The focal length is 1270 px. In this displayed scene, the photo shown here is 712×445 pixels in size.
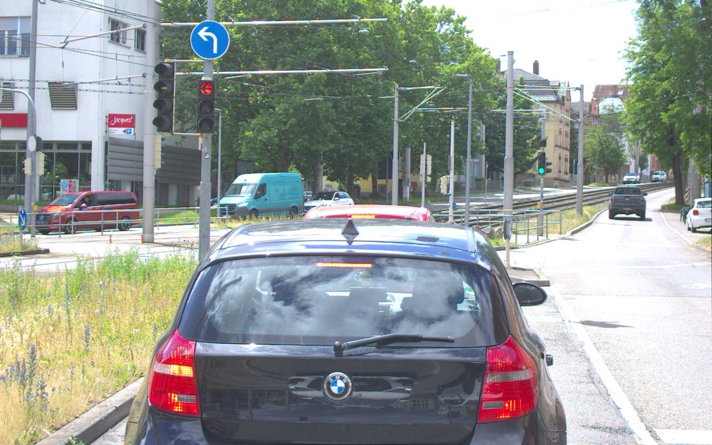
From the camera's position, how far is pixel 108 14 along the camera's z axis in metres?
68.6

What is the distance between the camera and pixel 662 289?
21.8m

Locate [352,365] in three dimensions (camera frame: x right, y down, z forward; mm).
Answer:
(-4, 496, 4314)

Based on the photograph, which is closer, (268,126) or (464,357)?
(464,357)

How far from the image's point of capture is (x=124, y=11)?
6968 cm

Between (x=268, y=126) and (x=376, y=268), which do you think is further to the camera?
(x=268, y=126)

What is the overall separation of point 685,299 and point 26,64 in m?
55.7

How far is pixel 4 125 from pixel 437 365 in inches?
2353

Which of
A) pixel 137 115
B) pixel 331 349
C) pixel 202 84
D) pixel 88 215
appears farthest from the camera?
pixel 202 84

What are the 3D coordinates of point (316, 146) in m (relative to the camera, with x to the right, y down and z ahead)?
(-2.13, -4.09, 73.45)

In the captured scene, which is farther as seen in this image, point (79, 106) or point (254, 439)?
point (79, 106)

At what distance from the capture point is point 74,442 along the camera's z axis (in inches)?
289

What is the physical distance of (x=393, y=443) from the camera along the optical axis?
4.38 meters

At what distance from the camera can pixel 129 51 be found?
70.2 meters

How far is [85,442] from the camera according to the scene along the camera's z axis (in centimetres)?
747

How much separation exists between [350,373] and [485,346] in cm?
49

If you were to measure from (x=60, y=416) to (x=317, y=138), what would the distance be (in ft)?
213

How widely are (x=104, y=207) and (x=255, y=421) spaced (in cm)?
5338

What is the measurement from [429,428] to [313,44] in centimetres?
6938

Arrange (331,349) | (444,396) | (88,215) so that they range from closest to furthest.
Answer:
1. (331,349)
2. (444,396)
3. (88,215)

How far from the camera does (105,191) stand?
2231 inches

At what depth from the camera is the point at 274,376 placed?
435 cm

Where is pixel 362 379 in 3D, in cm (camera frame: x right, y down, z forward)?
(3, 55, 437)
